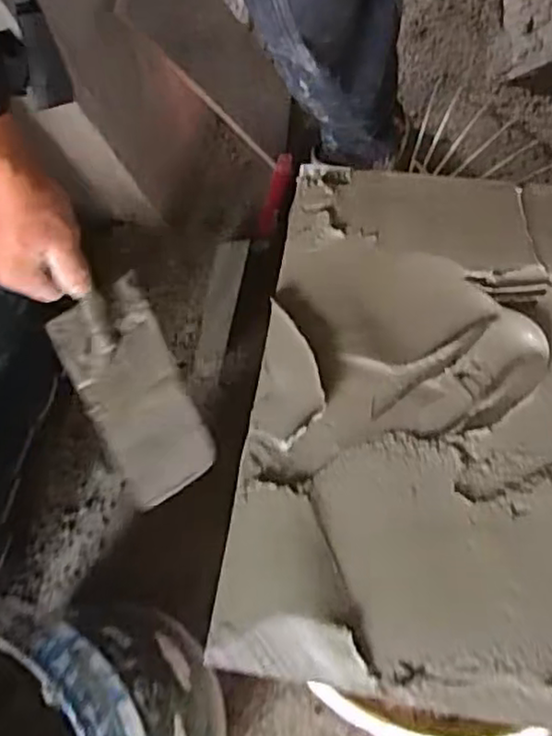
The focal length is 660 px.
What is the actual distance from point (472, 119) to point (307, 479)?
69.5cm

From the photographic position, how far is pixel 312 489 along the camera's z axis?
0.52 metres

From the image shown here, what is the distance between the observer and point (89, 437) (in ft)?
3.08

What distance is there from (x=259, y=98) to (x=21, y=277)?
20.80 inches

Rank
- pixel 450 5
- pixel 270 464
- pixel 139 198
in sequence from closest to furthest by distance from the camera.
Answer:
pixel 270 464 → pixel 139 198 → pixel 450 5

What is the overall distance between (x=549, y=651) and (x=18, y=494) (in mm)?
644

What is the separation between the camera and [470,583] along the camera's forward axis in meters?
0.49

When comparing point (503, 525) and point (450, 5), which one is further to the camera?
point (450, 5)

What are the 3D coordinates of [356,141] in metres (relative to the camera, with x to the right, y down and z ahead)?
(0.104, -0.293, 0.801)

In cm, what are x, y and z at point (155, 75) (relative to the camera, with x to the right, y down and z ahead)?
(-15.7, -37.8, 80.5)

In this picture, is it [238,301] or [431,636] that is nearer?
[431,636]

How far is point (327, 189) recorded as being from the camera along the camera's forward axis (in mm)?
577

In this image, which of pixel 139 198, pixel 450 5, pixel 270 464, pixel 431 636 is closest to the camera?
pixel 431 636

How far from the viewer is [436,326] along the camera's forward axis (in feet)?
1.75

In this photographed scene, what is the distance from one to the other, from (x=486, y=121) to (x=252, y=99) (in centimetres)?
36.8

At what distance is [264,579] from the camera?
50.9 cm

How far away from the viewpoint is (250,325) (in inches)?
35.62

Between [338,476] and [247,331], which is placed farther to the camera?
[247,331]

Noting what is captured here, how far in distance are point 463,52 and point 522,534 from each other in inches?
31.85

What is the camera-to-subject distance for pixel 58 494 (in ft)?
3.03

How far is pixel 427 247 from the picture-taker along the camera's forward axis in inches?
21.57

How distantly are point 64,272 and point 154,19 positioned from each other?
36.0 cm

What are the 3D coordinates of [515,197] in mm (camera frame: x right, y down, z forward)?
(211, -150, 545)
